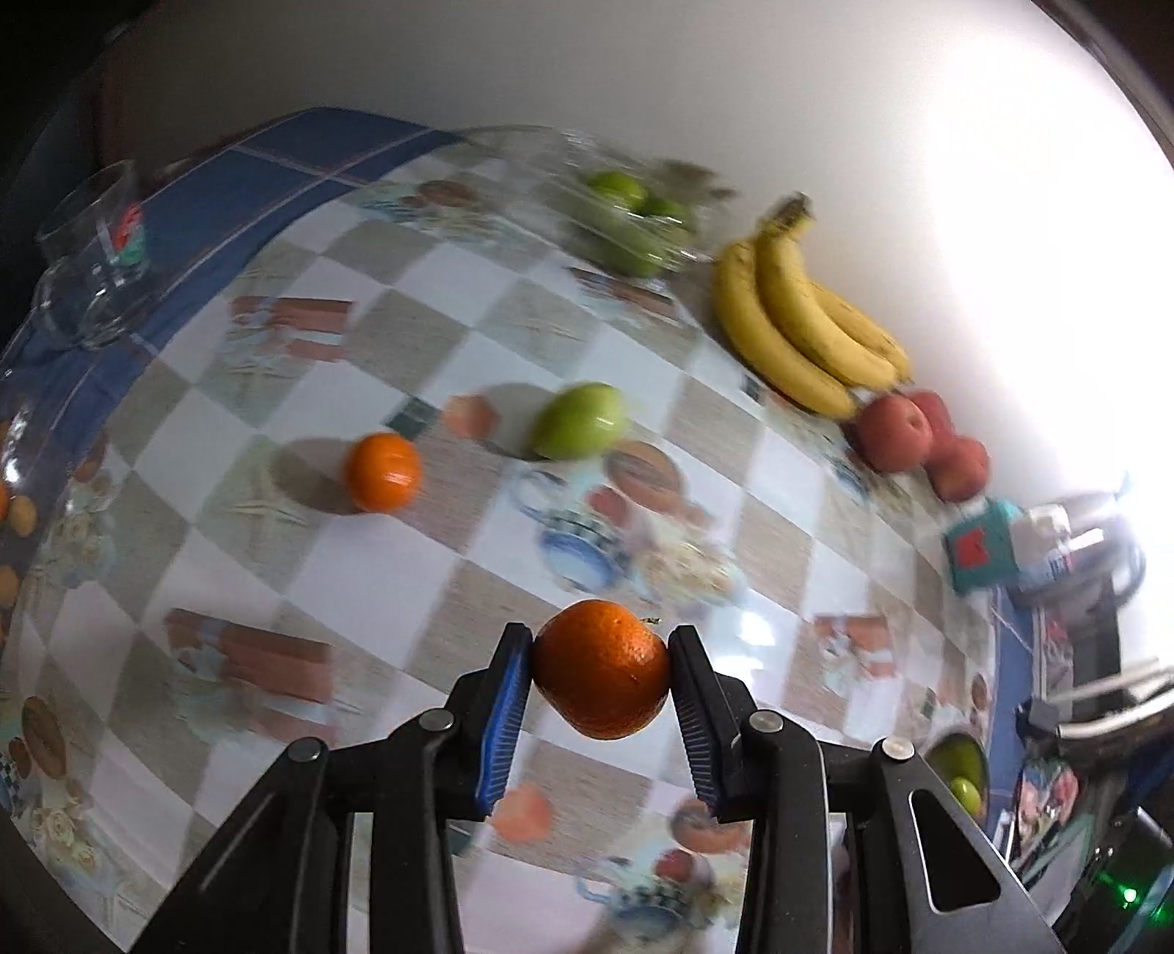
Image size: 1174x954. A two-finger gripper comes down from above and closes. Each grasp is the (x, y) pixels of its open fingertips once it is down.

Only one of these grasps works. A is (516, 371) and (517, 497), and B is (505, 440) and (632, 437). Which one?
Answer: B

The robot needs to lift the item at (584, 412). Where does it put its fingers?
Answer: [[503, 431], [632, 433]]

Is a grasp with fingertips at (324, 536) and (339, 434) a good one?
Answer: No

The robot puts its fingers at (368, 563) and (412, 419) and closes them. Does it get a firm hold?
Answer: Yes

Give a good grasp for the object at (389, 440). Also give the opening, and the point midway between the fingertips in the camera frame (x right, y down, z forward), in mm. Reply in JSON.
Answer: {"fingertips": [[328, 497], [441, 472]], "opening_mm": 58, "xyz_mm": [-100, -16, 198]}

